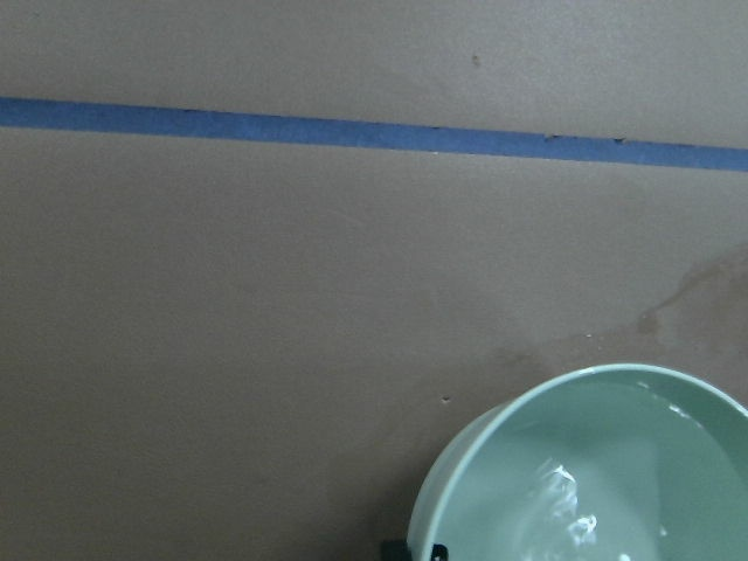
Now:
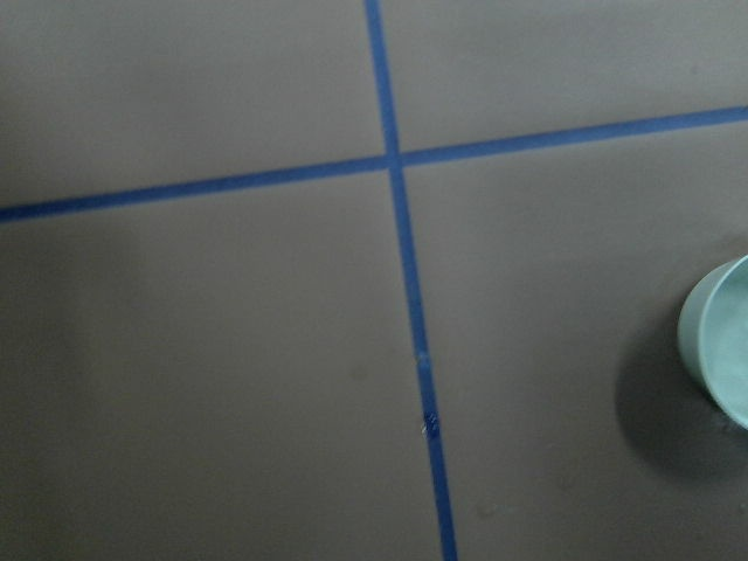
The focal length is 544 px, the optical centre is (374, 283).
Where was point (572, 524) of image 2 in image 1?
out of view
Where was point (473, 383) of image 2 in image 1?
out of view
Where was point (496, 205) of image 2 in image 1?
[58, 232]
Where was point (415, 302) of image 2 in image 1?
out of view
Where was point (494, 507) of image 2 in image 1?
out of view
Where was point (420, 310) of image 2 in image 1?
out of view
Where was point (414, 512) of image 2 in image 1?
out of view
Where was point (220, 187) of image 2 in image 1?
out of view
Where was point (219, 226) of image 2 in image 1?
out of view
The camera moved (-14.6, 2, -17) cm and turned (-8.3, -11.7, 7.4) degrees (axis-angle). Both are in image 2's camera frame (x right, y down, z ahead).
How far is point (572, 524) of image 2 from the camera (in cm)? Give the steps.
In image 1: out of view, so can't triangulate
Estimated depth ~ 36.1 cm
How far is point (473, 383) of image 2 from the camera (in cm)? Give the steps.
In image 1: out of view, so can't triangulate
Estimated depth ~ 35.9 cm
